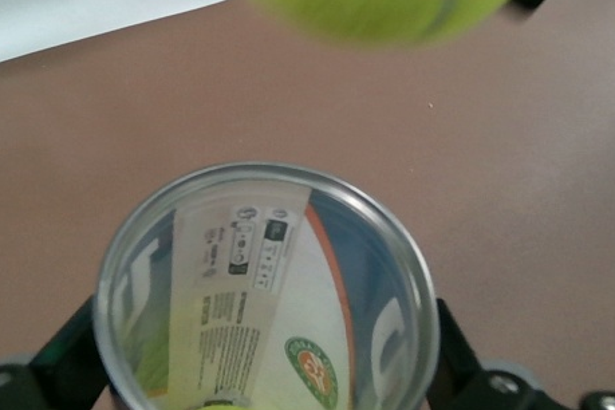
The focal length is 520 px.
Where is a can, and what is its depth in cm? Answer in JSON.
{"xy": [265, 295], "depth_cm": 17.7}
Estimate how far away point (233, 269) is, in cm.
16.9
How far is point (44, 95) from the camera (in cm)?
43.9
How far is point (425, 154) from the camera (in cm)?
47.4
